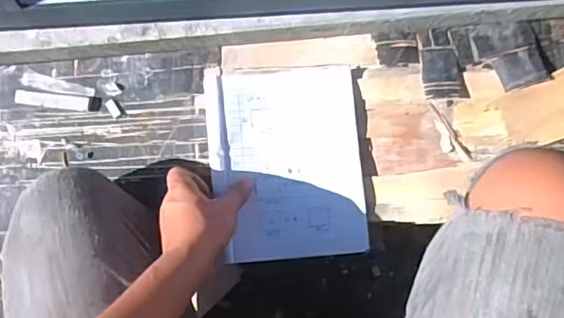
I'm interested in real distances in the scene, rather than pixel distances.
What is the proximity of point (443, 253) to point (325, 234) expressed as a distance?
0.170 m

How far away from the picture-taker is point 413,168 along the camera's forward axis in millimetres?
595

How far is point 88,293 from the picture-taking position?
462 mm

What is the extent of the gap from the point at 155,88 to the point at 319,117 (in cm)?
19.6

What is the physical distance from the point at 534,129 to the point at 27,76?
584mm

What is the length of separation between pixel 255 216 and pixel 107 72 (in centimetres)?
25.3

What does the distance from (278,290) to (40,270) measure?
310 mm

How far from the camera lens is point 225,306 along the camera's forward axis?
2.278 feet

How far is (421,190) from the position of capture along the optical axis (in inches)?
22.96

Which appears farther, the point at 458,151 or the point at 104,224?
the point at 458,151

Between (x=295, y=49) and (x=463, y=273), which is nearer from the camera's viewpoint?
(x=463, y=273)

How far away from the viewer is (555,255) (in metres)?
0.364

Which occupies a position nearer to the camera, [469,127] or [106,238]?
[106,238]

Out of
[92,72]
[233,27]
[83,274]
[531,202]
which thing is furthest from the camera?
[92,72]

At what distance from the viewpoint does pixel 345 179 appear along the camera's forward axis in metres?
0.586

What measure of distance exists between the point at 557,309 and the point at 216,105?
14.71 inches

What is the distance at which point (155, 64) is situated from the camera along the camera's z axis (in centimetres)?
64.2

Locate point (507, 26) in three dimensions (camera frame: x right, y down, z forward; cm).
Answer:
(24.5, -14.3, 59.9)

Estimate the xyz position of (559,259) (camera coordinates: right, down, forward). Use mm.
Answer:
(183, 66, 363)

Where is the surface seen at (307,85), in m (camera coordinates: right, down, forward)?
(0.028, -0.081, 0.607)

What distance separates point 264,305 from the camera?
0.694 m

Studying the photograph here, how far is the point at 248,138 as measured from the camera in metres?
0.593

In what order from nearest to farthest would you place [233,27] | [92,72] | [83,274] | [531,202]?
[531,202]
[83,274]
[233,27]
[92,72]
